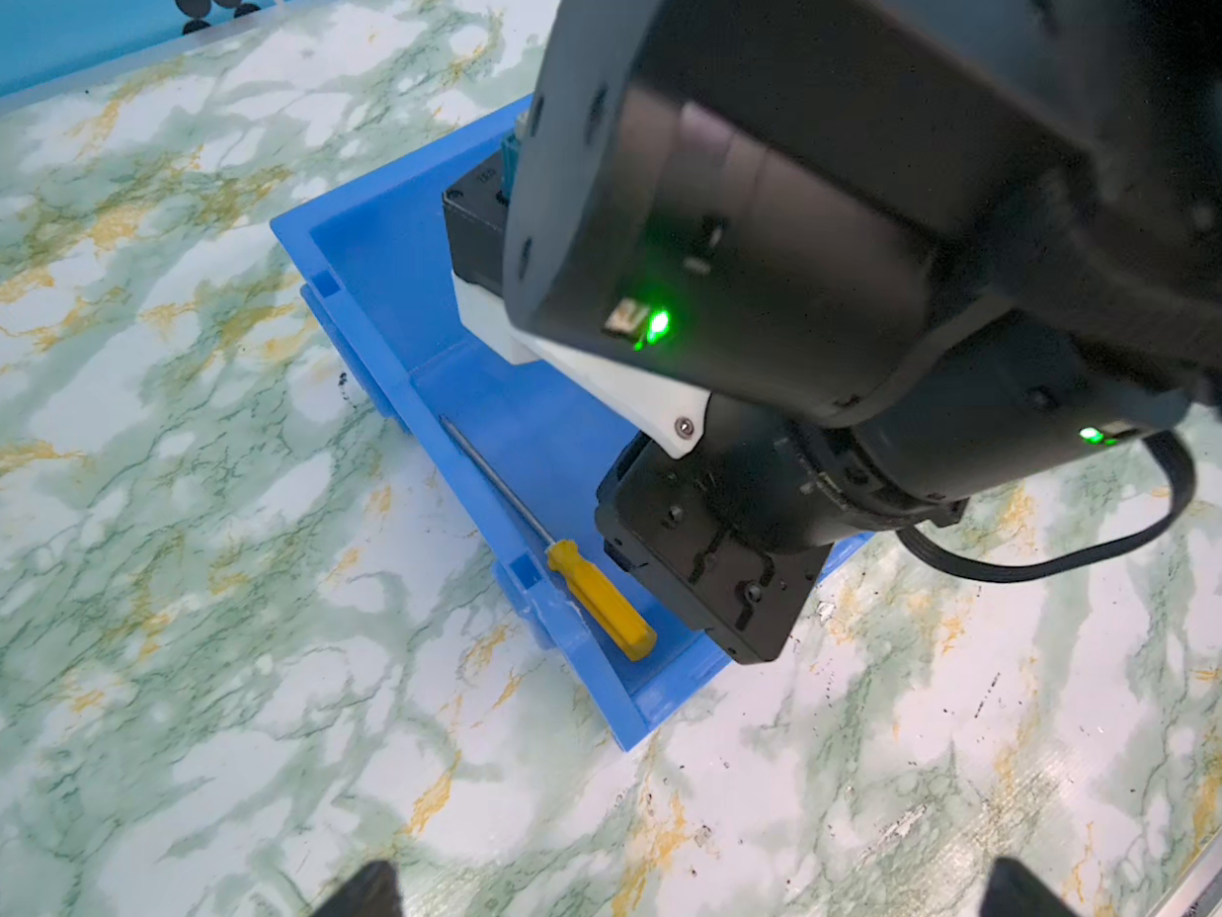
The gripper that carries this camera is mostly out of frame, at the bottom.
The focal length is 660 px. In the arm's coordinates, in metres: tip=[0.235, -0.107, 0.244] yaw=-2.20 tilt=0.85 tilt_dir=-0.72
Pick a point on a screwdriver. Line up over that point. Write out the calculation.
Screwdriver: at (610, 611)
Spot straight below the gripper: (625, 831)
Offset right in the image ≈ -0.011 m
Offset up in the image ≈ 0.093 m
Image right, in the arm's axes = (cos(yaw), sin(yaw)) = (cos(-2.20), sin(-2.20)) = (-0.589, -0.808)
Image up, in the arm's axes = (-sin(yaw), cos(yaw)) = (0.808, -0.589)
Move = offset right × image right + offset up × image up = -0.011 × (-0.589, -0.808) + 0.093 × (0.808, -0.589) = (0.082, -0.046) m
New position = tip + move = (0.235, -0.107) + (0.082, -0.046) = (0.317, -0.153) m
Distance to move = √(0.082² + (-0.046)²) = 0.094 m
Lined up before the move (within 0.02 m)? 0.094 ≥ 0.02, so no
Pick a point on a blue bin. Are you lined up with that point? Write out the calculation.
Blue bin: at (366, 240)
Spot straight below the gripper: (625, 831)
Offset right in the image ≈ -0.121 m
Offset up in the image ≈ 0.222 m
Image right, in the arm's axes = (cos(yaw), sin(yaw)) = (cos(-2.20), sin(-2.20)) = (-0.589, -0.808)
Image up, in the arm's axes = (-sin(yaw), cos(yaw)) = (0.808, -0.589)
Move = offset right × image right + offset up × image up = -0.121 × (-0.589, -0.808) + 0.222 × (0.808, -0.589) = (0.251, -0.033) m
New position = tip + move = (0.235, -0.107) + (0.251, -0.033) = (0.486, -0.140) m
Distance to move = √(0.251² + (-0.033)²) = 0.253 m
Lined up (within 0.02 m)? 0.253 ≥ 0.02, so no
